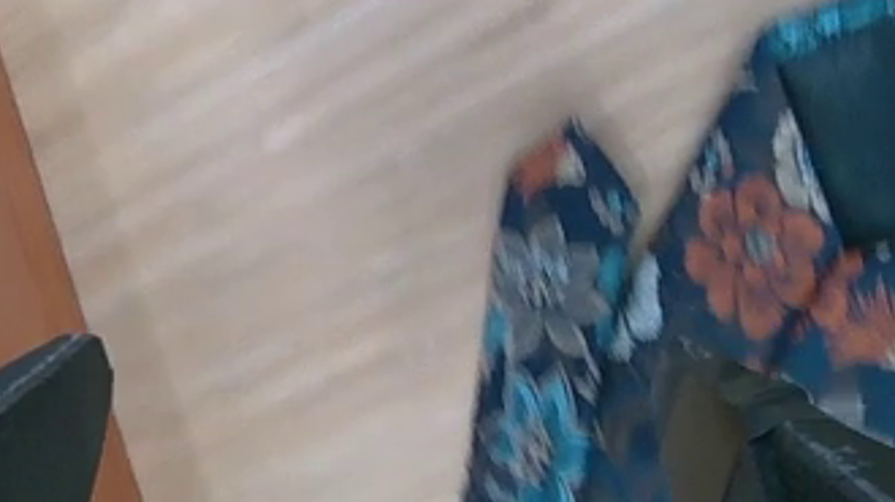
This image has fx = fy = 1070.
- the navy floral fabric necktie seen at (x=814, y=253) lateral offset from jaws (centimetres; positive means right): 9
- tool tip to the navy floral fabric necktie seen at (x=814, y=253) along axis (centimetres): 6
